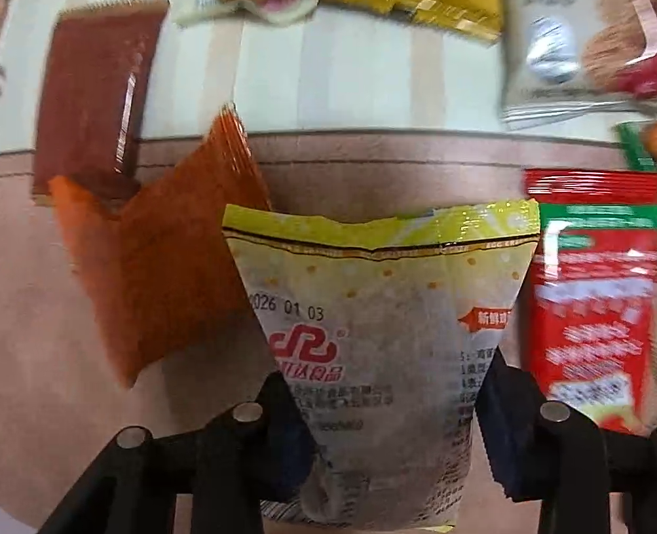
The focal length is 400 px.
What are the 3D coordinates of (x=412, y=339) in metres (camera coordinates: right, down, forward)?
(0.018, 0.016, 0.087)

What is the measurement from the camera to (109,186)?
17.3 centimetres

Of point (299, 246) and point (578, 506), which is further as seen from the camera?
point (299, 246)

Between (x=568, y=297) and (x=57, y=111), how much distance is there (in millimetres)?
266

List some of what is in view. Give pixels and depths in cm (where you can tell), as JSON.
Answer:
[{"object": "brown-red flat sachet", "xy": [93, 86], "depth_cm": 16.9}, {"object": "white cracker packet", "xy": [585, 14], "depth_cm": 11.6}, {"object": "red foil packet", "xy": [598, 296], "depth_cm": 14.0}, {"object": "cat-print tablecloth", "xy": [2, 309]}, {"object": "orange foil sachet", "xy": [166, 257]}]

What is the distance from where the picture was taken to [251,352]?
0.18 metres

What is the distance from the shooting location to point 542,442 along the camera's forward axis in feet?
0.22

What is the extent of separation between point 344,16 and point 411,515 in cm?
19.5

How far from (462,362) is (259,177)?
0.11 m

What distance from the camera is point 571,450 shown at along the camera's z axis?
5.9 cm

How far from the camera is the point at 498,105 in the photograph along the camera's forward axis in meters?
0.15

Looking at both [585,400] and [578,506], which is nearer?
[578,506]

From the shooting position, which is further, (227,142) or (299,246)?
(227,142)

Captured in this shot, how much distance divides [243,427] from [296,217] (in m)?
0.05

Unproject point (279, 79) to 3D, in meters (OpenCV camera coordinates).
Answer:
(-0.024, -0.081, 0.163)

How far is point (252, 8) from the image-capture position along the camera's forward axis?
15.5 centimetres

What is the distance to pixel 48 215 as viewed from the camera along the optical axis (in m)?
0.19

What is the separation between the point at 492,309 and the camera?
0.09 metres
